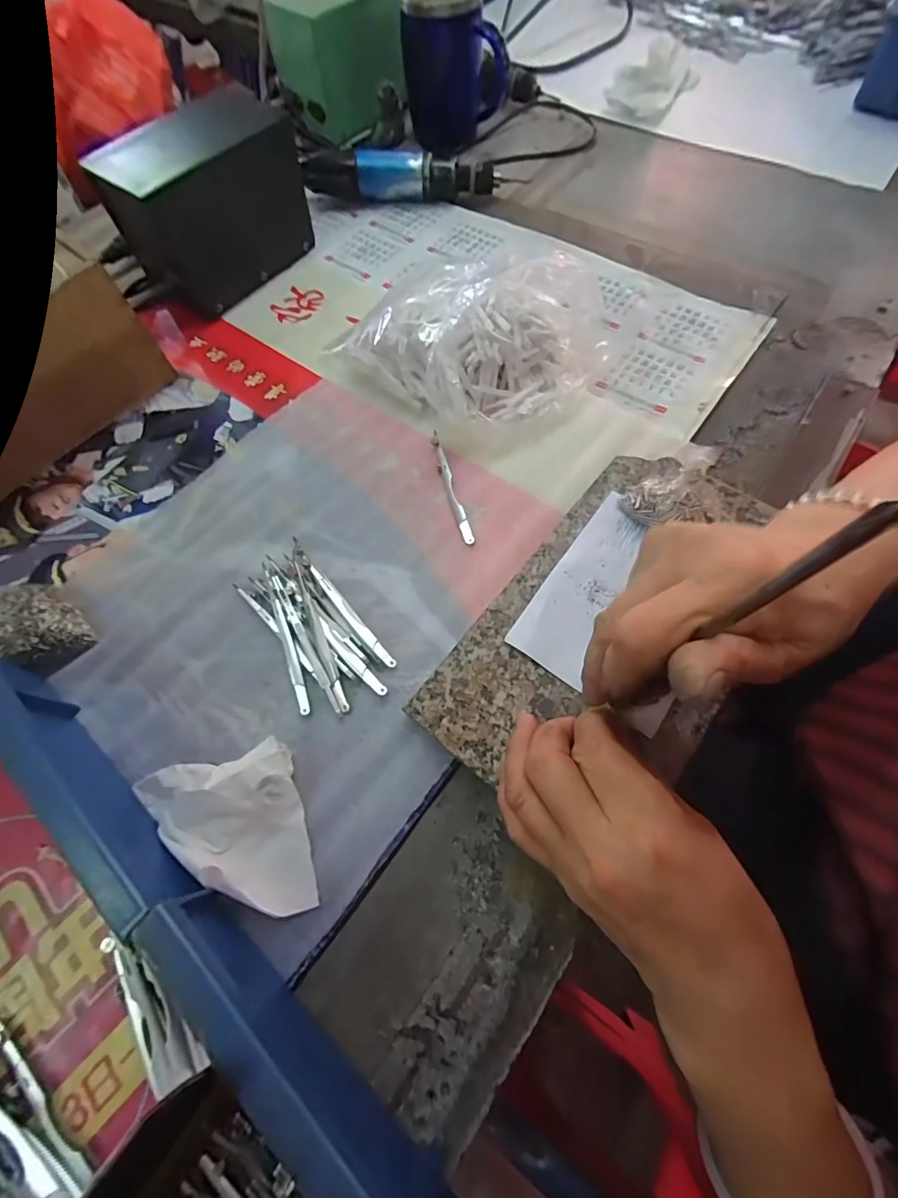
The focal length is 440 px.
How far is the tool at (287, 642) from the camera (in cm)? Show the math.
Opposite edges: (268, 571), (307, 716)
True size across the view: about 9.8 cm
Apparent size = sqrt((307 - 268)^2 + (716 - 571)^2) = 150 px
Depth = focal length * true size / apparent size = 440 * 9.8 / 150 = 28.7 cm
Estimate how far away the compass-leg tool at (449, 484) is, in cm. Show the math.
Opposite edges: (433, 436), (471, 546)
True size across the view: about 8.9 cm
Apparent size = sqrt((471 - 433)^2 + (546 - 436)^2) = 116 px
Depth = focal length * true size / apparent size = 440 * 8.9 / 116 = 33.8 cm
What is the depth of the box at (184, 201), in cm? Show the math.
Opposite edges: (112, 221), (291, 124)
True size across the view: about 19.2 cm
Apparent size = sqrt((291 - 112)^2 + (221 - 124)^2) = 204 px
Depth = focal length * true size / apparent size = 440 * 19.2 / 204 = 41.4 cm
